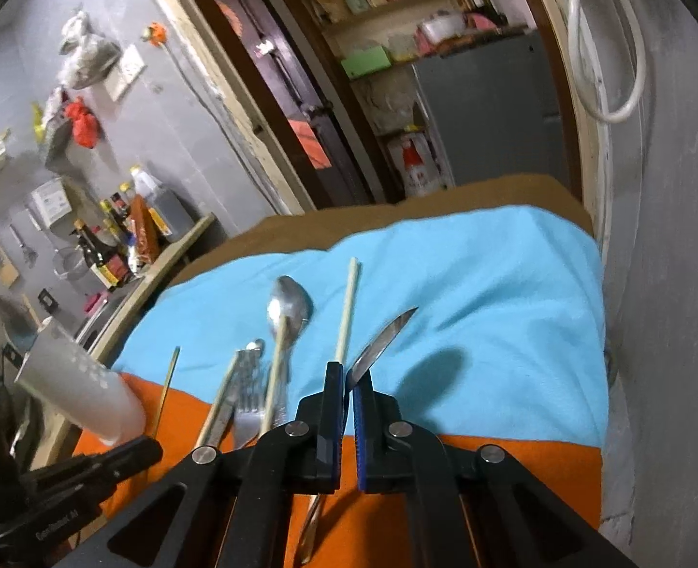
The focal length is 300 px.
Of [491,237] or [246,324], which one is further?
[246,324]

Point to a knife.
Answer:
(379, 343)

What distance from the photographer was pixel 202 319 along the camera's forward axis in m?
0.270

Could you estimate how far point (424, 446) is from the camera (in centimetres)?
7.1

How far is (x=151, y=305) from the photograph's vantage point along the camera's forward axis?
579 millimetres

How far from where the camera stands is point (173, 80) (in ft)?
1.604

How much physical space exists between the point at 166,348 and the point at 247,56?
0.699 metres

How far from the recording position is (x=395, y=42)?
1301mm

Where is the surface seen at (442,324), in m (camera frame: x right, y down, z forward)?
(0.052, 0.023, 0.160)

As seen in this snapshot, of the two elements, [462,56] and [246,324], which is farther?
[462,56]

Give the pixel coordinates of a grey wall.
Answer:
(675, 309)

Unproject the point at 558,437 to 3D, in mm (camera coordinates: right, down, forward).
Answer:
(96, 69, 97)

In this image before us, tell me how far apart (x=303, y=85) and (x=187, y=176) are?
72.6cm

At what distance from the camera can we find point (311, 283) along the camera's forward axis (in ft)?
0.753

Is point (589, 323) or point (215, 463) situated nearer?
point (215, 463)

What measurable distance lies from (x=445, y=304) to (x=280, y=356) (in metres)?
0.112

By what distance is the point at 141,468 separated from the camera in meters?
0.126

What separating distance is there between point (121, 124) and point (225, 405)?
0.885m

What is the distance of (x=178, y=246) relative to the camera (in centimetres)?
66.2
